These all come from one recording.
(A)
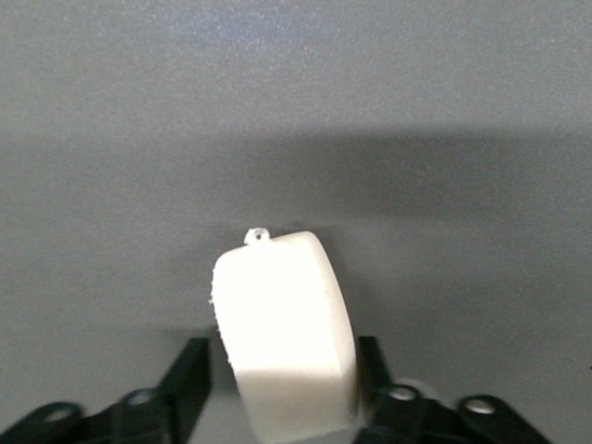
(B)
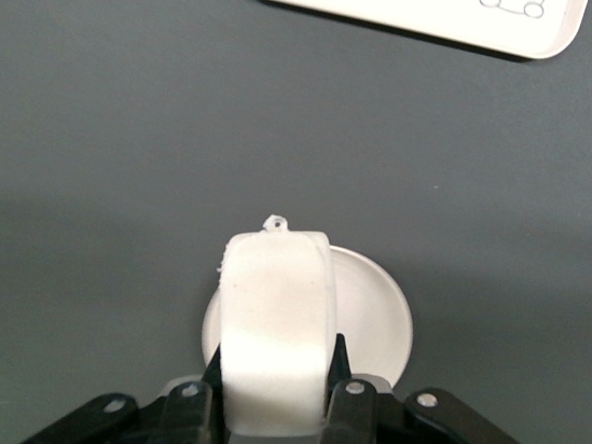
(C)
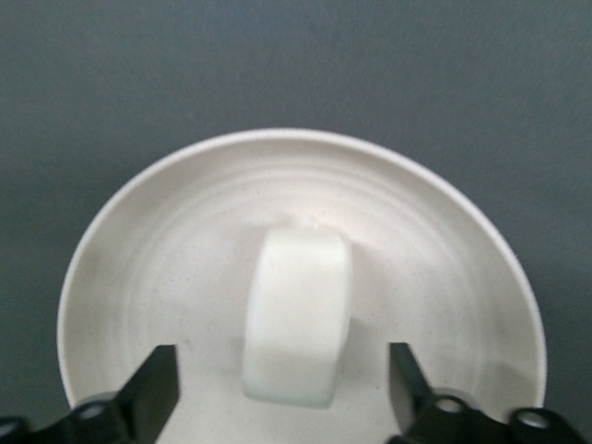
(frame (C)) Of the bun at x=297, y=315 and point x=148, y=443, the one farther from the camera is the bun at x=297, y=315.
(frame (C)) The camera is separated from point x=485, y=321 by 16.6 cm.
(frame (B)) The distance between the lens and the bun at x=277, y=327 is 13.9 cm.
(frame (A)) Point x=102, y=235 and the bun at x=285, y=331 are 7.9 cm apart.
